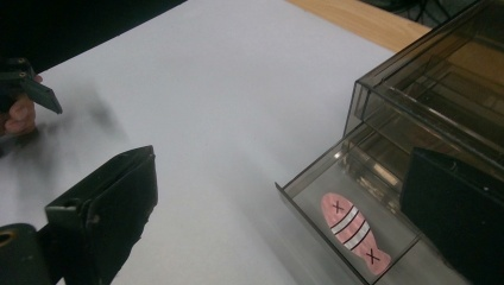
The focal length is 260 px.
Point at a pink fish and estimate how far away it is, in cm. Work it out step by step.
Location: (345, 220)
Edge pixels: (341, 242), (368, 223)
Apparent span = √((368 − 341)² + (242 − 223)²) = 33 px
Actual span ≈ 2.2 cm
Depth = focal length × actual span / apparent span = 260 × 2.2 / 33 = 17.3 cm
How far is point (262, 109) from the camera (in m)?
0.29
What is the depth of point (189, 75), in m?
0.35
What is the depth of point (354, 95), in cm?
16.5
